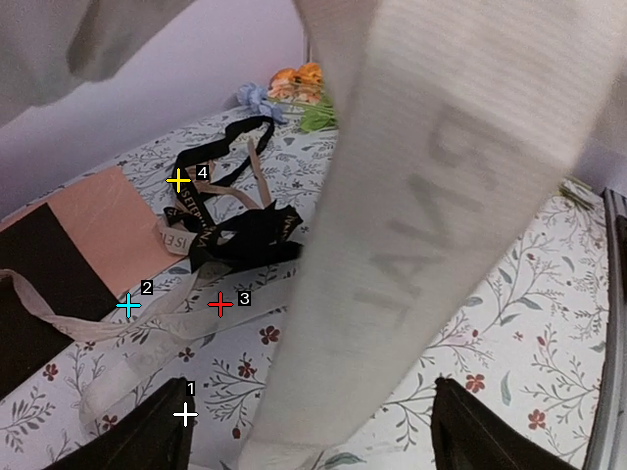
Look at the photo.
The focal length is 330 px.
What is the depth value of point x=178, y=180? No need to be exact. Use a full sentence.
The range from the camera to point x=178, y=180 is 39 cm.
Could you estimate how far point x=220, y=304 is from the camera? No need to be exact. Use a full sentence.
Point x=220, y=304 appears at a camera distance of 28 cm.
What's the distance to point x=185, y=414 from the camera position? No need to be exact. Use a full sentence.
The range from the camera to point x=185, y=414 is 9 cm.
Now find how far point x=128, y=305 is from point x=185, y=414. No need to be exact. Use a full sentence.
In the real scene, point x=185, y=414 and point x=128, y=305 are separated by 22 cm, point to point.
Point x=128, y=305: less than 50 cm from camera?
yes
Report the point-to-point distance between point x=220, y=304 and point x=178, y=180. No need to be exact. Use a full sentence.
The distance from point x=220, y=304 to point x=178, y=180 is 19 cm.
